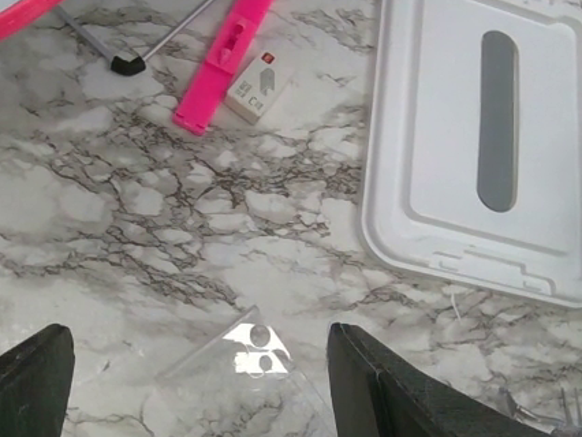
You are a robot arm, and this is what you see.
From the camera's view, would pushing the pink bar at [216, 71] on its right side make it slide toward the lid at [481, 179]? No
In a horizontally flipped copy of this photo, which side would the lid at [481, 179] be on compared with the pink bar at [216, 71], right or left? Left
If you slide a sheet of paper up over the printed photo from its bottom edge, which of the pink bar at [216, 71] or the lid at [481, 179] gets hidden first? The lid
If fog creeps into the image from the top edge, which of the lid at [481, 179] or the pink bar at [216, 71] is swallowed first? The pink bar
